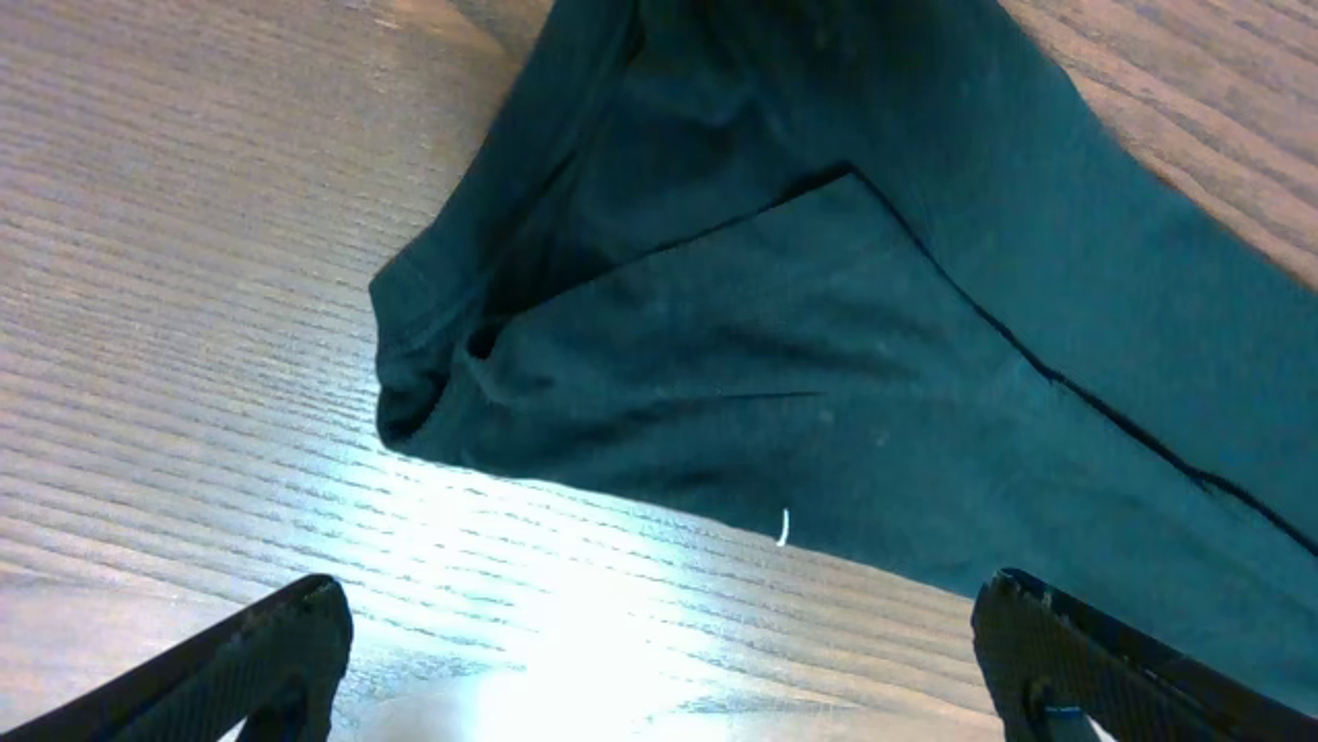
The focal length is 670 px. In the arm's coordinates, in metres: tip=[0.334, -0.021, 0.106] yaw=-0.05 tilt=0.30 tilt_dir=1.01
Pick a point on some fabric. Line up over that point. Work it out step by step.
Fabric: at (804, 279)
Spot straight below the gripper: (605, 407)
Gap right in the image: about 0.060 m
Gap up in the image: about 0.039 m
Image right, in the arm's axes = (cos(yaw), sin(yaw)) = (cos(-0.05), sin(-0.05)) = (0.999, -0.050)
Image up, in the arm's axes = (-sin(yaw), cos(yaw)) = (0.050, 0.999)
Move = gap right * image right + gap up * image up = 0.060 * (0.999, -0.050) + 0.039 * (0.050, 0.999) = (0.062, 0.036) m
Goal = tip + move = (0.334, -0.021) + (0.062, 0.036) = (0.396, 0.015) m
Length of the move = sqrt(0.062^2 + 0.036^2) = 0.072 m
Lined up to begin with (within 0.02 m)? 0.072 >= 0.02, so no
